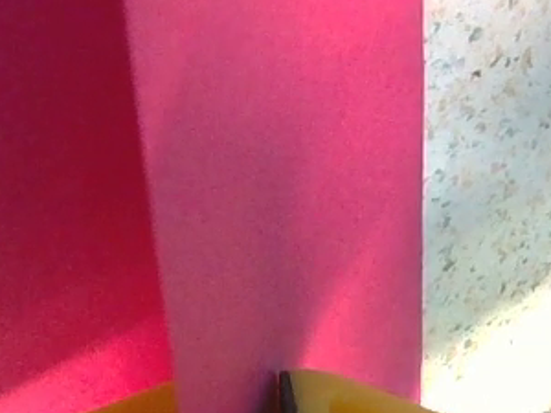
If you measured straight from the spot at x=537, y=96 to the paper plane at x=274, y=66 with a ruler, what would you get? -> I'd say 0.089 meters.
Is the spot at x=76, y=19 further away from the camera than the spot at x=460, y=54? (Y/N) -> N
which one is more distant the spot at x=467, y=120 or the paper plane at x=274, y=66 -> My answer is the spot at x=467, y=120.
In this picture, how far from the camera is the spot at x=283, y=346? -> Looks like 0.097 meters.
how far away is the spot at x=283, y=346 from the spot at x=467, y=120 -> My estimate is 0.068 meters.
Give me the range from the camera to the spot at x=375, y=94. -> About 0.113 meters.
